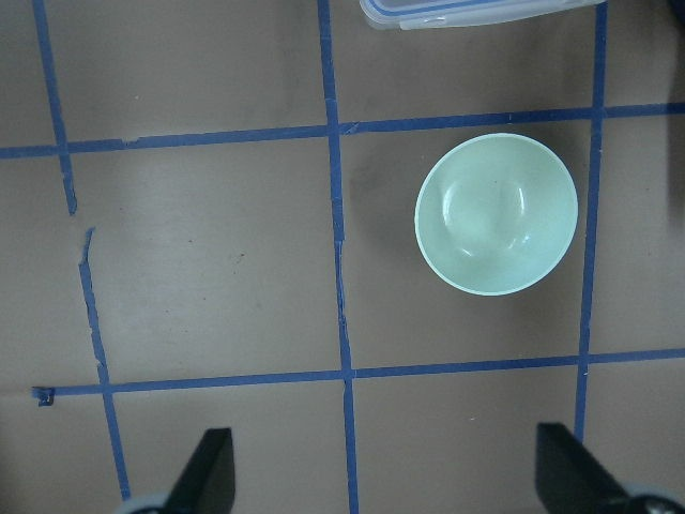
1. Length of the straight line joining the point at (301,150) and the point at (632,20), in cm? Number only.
30.8
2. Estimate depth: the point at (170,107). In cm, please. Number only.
44.2
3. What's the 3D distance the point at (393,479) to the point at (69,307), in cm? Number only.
37.5
